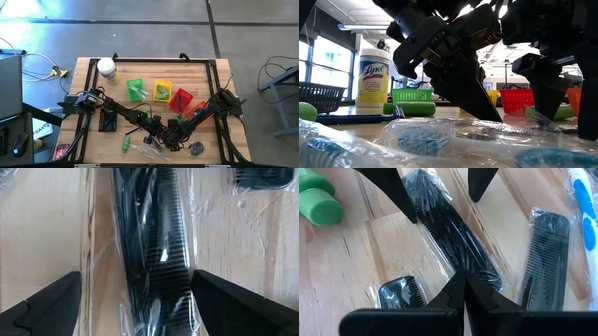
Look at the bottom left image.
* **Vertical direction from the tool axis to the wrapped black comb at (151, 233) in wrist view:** Up.
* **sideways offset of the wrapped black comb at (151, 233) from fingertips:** Right: 0.005 m.
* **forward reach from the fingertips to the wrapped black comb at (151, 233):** 0.006 m.
